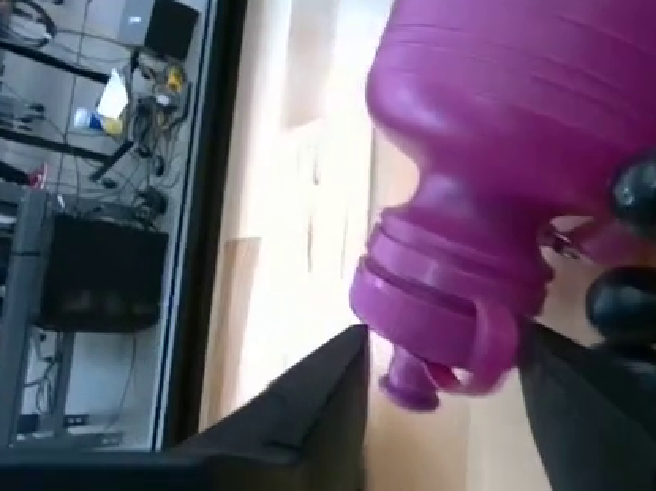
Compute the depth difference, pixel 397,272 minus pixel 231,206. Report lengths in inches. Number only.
-8
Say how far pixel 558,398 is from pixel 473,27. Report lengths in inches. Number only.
3
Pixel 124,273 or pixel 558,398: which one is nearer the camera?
pixel 558,398
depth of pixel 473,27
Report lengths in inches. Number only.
4
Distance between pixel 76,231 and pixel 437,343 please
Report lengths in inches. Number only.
104
